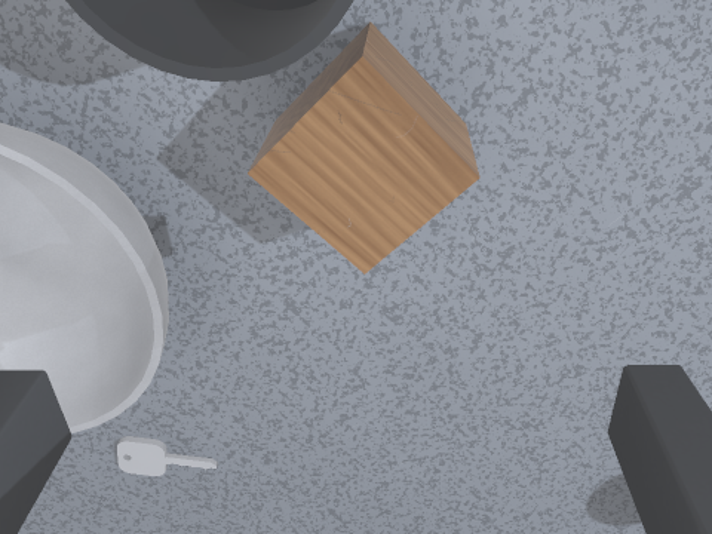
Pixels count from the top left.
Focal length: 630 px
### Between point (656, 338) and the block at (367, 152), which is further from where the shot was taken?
Point (656, 338), I'd say.

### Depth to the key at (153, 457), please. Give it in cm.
I'd say 31.9 cm.

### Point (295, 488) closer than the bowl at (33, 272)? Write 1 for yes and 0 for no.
0

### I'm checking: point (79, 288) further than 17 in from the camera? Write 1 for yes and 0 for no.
0

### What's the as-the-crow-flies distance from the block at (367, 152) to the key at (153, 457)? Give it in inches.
That's roughly 8.5 in.

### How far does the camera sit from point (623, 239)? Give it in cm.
Depth: 24.3 cm.

